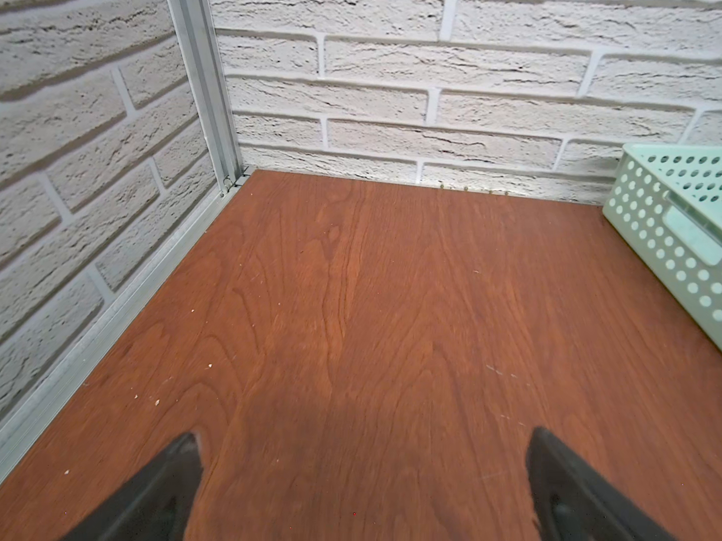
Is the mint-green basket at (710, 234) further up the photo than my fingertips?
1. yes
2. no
1. yes
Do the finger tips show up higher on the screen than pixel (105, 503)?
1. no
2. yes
2. yes
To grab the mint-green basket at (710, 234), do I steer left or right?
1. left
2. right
2. right
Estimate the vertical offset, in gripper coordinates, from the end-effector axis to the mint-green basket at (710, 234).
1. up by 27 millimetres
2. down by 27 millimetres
2. down by 27 millimetres
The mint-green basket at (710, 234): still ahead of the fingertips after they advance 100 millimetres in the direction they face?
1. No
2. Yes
2. Yes
